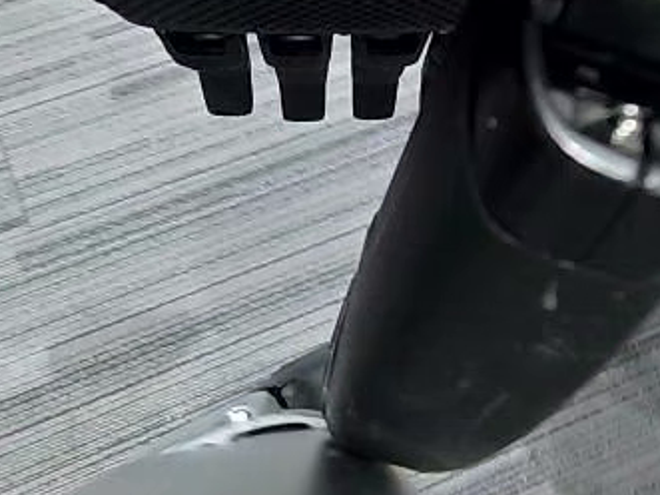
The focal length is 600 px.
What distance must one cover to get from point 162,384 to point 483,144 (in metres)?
0.592

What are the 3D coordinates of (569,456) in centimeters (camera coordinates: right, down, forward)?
(24.2, 20.9, 61.2)

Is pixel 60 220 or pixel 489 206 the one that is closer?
pixel 489 206

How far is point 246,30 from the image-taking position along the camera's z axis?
7.9 cm

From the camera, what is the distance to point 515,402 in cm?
7.2

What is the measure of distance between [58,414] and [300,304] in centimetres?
25.1

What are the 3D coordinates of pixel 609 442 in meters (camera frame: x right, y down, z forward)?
(0.285, 0.197, 0.616)

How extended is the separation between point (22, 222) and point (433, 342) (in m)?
0.635

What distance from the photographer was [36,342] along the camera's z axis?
0.602 metres

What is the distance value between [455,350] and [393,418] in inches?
0.83

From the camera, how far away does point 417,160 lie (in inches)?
2.62

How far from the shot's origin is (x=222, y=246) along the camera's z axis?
2.053 feet

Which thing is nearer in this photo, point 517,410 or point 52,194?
point 517,410

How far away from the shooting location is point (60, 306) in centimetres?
60.9

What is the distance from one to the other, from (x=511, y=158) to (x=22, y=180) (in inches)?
26.06

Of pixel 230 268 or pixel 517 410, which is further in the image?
pixel 230 268

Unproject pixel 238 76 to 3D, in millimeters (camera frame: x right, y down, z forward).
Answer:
(-20, -37, 131)

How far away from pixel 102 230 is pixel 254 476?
1.714ft

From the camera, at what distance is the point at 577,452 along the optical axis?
61.3 cm

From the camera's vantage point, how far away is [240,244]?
2.057 feet

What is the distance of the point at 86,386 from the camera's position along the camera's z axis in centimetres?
59.9
